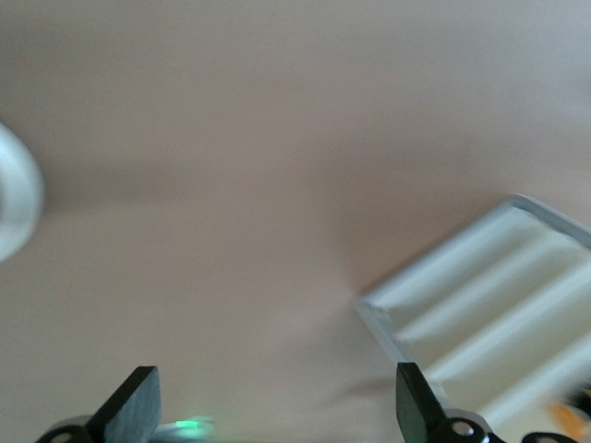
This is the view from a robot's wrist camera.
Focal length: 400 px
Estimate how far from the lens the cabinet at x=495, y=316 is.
45.6 cm.
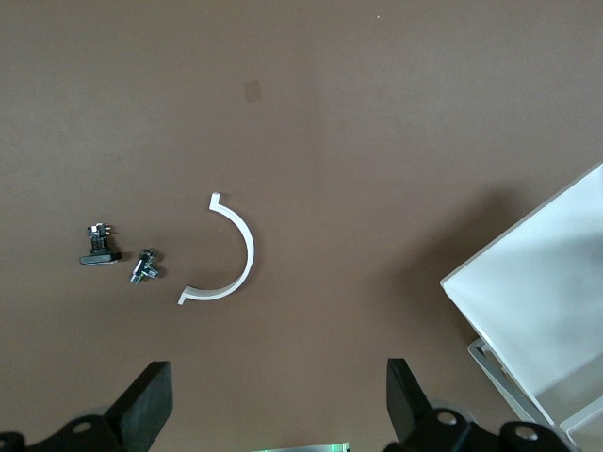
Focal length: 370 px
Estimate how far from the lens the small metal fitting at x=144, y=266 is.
60.0 cm.
